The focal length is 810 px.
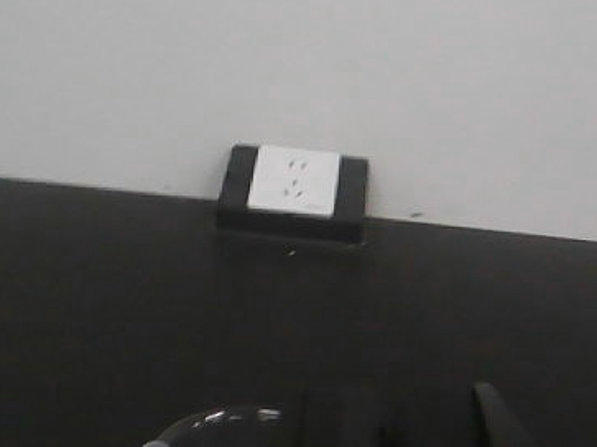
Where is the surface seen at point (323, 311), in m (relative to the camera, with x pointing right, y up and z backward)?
(0.020, -0.073, -0.666)

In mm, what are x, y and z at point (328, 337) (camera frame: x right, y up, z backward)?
(23, -88, -624)

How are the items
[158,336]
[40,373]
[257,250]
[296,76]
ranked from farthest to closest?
[296,76]
[257,250]
[158,336]
[40,373]

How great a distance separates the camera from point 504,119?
2.742 ft

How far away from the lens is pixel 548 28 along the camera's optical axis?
2.623 feet

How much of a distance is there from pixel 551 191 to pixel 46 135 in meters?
0.544

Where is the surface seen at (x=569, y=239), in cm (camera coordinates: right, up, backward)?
(29.8, -1.7, -86.7)

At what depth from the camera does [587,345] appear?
24.95 inches

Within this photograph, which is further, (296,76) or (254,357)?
(296,76)

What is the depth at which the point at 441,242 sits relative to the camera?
2.725 feet

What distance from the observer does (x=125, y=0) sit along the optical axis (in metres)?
0.841

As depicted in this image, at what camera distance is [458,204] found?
2.867 feet

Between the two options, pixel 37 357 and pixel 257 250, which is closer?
pixel 37 357

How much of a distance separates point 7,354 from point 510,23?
0.550m

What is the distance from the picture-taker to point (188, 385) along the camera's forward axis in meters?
0.551

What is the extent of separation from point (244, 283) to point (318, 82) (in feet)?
0.821

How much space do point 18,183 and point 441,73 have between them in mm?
465

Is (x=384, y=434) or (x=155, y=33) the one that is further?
(x=155, y=33)

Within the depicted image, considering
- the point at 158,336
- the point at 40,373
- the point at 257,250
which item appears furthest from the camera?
the point at 257,250

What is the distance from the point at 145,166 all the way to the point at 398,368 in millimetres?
429

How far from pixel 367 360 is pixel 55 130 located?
47.5cm

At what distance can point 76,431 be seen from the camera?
49.7 cm

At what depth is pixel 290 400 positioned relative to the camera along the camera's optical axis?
0.541 m
